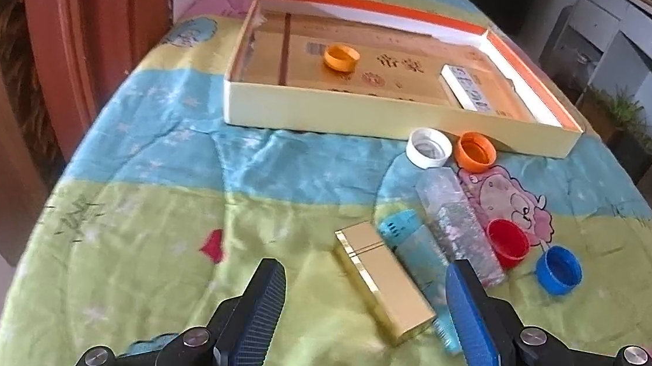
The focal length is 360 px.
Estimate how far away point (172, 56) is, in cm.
27.8
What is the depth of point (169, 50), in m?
0.285
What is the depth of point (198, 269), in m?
0.153
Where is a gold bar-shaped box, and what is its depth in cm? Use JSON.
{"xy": [395, 301], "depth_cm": 15.3}
